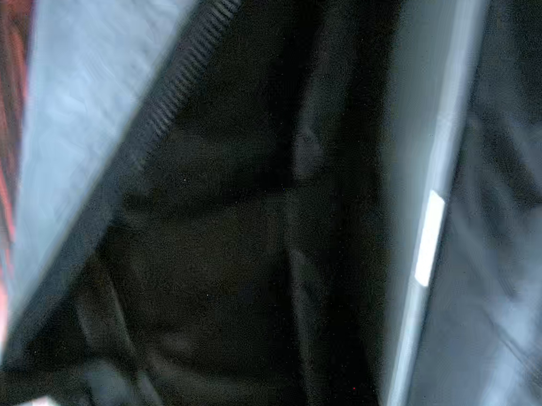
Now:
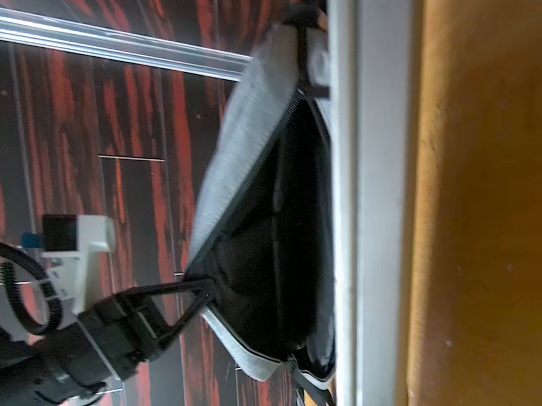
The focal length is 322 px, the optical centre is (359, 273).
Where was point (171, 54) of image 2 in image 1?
out of view
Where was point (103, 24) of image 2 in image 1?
out of view
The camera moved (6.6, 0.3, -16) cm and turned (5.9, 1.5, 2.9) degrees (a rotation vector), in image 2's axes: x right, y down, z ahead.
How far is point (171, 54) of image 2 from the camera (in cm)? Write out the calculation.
Same point in image 1: out of view, so can't triangulate
Depth ≈ 65.2 cm
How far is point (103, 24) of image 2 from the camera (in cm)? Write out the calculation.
Same point in image 1: out of view, so can't triangulate
Depth ≈ 58.1 cm
